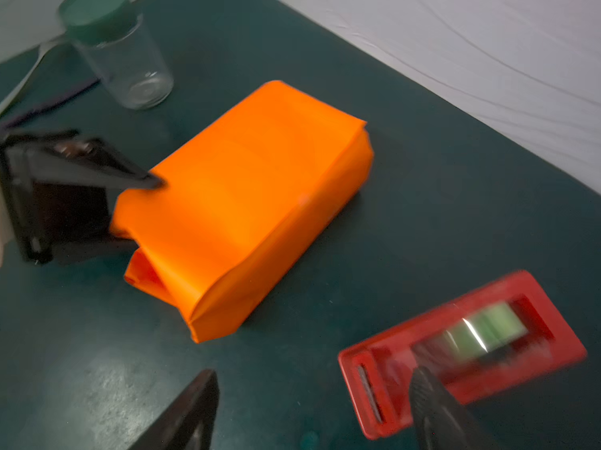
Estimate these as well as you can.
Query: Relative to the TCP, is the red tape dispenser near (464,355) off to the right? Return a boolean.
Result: true
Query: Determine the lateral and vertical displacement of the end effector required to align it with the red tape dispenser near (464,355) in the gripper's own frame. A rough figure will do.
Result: Move the gripper 11 centimetres right and 7 centimetres down.
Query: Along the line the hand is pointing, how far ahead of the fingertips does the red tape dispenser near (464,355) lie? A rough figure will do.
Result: 7 centimetres or so.
